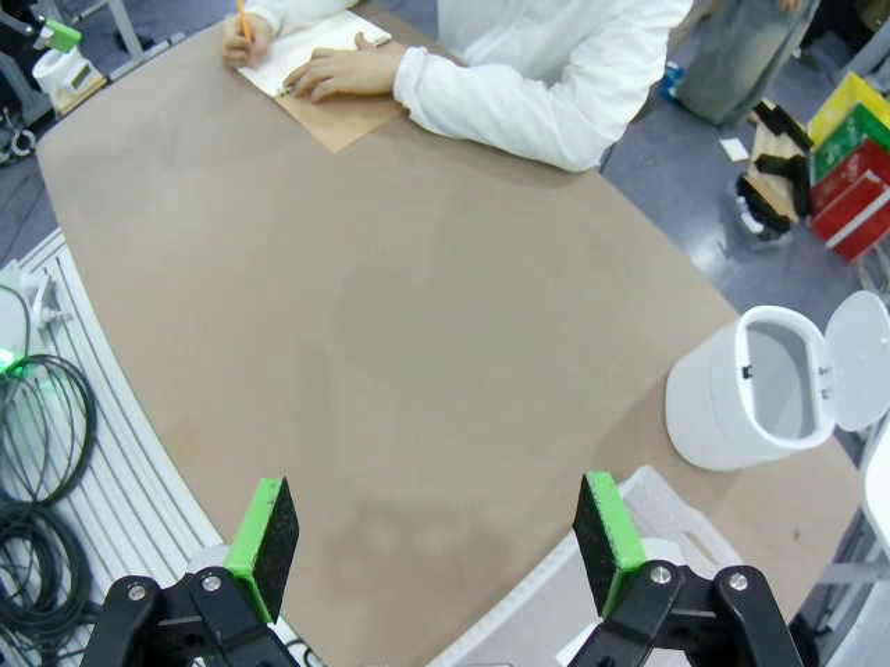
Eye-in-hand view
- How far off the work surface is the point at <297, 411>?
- 0 mm
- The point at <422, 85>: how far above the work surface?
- 62 mm
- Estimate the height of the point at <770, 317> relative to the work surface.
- 132 mm
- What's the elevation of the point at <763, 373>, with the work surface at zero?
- 55 mm
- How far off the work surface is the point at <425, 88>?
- 60 mm
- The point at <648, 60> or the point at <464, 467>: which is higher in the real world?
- the point at <648, 60>
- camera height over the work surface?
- 476 mm
